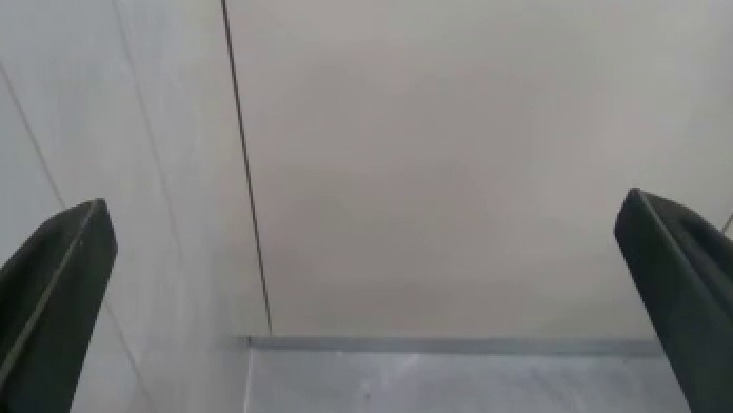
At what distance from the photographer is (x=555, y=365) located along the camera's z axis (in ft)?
2.629

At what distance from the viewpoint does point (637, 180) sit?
59.9cm

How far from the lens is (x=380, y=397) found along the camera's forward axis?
0.759 metres

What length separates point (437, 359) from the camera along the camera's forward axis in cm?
79.6

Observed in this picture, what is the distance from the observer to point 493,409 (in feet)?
2.491

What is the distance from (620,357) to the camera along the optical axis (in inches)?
32.06

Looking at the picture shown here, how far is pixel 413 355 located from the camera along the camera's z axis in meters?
0.799
